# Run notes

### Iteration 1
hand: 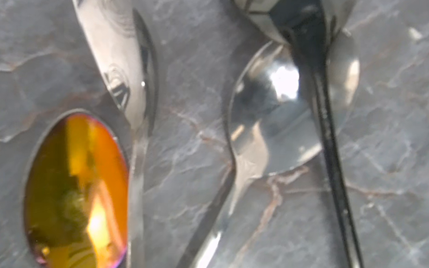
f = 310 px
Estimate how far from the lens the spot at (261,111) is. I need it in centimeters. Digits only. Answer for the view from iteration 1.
11.3

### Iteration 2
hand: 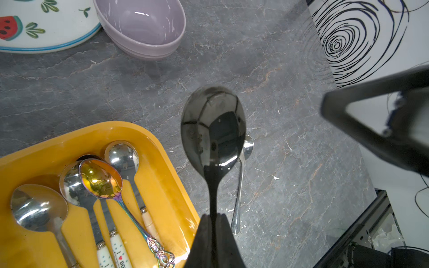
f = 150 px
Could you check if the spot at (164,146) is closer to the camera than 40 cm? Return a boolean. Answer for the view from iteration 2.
true
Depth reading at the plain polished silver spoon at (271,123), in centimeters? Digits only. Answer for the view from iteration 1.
11.3
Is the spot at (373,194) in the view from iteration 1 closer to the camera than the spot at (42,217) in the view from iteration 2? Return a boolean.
true
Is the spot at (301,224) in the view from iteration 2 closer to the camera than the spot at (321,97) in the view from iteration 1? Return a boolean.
false
